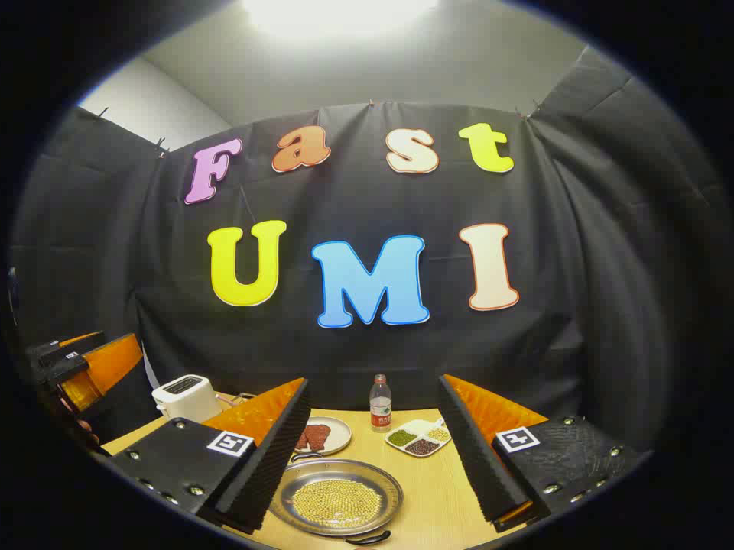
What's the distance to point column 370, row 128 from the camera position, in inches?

30.5 in

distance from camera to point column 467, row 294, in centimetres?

70.1 cm

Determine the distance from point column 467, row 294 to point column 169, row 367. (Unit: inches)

43.5 in

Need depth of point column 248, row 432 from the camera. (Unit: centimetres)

7.4 cm

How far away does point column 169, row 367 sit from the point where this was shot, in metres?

0.637 m

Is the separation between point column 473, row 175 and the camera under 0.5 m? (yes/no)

no

